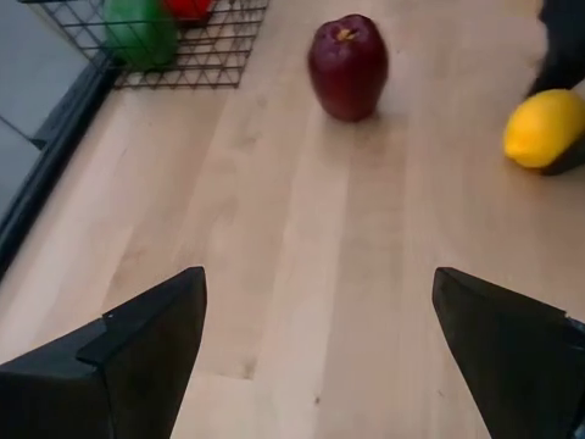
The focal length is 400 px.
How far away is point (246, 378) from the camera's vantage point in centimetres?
26.8

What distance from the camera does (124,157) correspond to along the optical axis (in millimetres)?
405

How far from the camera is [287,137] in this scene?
379 mm

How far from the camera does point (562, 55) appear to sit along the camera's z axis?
0.284 meters

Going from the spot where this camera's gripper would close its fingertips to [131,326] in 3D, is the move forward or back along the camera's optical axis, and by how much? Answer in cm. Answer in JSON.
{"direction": "back", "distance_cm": 3.7}

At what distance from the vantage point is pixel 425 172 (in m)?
0.329

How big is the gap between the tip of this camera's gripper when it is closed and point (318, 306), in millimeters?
181

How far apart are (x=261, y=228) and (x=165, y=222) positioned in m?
0.091

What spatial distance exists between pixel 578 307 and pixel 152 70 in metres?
0.474

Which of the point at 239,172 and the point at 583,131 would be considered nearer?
the point at 583,131

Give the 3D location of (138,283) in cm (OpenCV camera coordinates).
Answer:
(-12.8, 5.3, 32.3)

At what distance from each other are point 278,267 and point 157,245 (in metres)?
0.111

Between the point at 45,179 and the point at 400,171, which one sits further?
the point at 45,179

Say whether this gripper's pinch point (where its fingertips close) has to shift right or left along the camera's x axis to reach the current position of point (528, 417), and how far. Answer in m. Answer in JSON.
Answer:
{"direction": "right", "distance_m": 0.036}

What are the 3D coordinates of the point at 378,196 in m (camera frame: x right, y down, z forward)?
(0.070, -0.018, 0.326)

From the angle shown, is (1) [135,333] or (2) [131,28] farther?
(2) [131,28]

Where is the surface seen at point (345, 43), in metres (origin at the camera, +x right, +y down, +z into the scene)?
(0.042, -0.140, 0.316)

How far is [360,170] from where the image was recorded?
343 mm

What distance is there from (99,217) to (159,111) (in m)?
0.139

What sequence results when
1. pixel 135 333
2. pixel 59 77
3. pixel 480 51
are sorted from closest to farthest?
1. pixel 135 333
2. pixel 480 51
3. pixel 59 77

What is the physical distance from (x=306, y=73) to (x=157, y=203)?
8.11 inches

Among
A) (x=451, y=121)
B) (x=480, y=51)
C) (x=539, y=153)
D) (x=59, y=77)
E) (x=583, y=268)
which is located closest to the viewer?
(x=583, y=268)

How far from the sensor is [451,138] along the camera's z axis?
343 millimetres

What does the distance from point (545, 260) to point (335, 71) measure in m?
0.210

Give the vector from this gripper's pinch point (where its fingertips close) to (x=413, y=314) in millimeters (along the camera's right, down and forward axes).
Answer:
(75, 44, 161)

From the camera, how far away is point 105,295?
323 millimetres

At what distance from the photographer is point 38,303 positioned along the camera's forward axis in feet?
1.083
